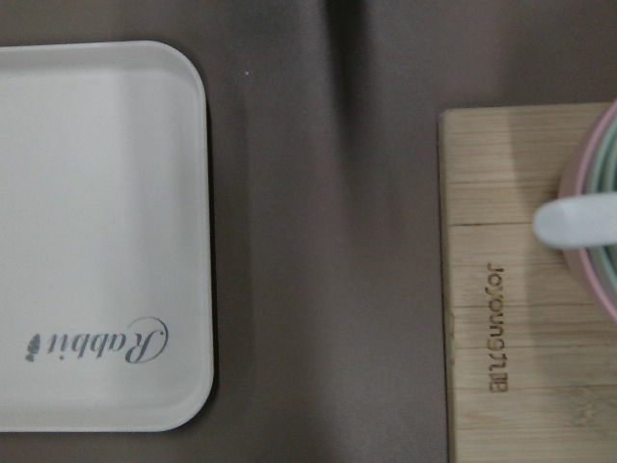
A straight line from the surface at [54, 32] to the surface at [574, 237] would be 295 millimeters long.
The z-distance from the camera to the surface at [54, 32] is 267 millimeters.
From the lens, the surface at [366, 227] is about 256 millimeters away.
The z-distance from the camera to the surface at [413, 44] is 255 millimeters.
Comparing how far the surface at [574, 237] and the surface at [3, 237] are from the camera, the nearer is the surface at [574, 237].
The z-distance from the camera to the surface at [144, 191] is 263 millimeters.
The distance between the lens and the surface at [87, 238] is 265 millimeters.
